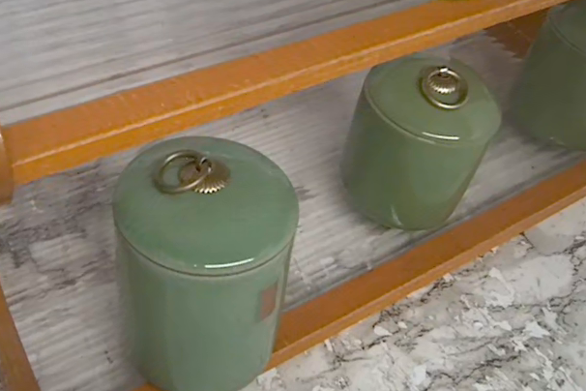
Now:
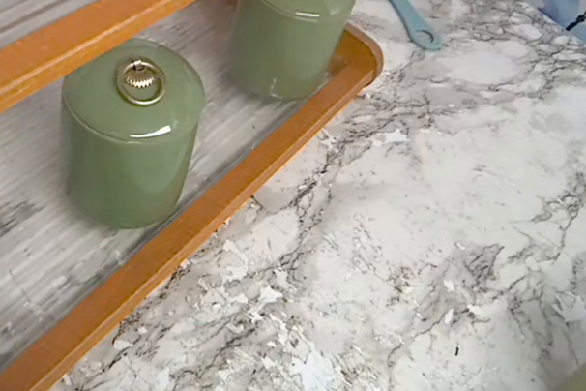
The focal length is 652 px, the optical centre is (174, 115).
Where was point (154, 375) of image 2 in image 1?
[411, 367]
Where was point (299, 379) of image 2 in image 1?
out of view
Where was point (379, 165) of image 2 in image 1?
out of view
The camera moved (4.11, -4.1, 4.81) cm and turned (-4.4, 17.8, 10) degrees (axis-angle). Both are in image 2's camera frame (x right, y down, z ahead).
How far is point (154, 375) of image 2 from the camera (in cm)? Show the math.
In image 1: (411, 367)
Lens distortion: small, but non-square pixels can throw off triangulation
Depth ≈ 33.6 cm
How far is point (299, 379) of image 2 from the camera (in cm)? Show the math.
In image 1: out of view, so can't triangulate
Depth ≈ 34.8 cm
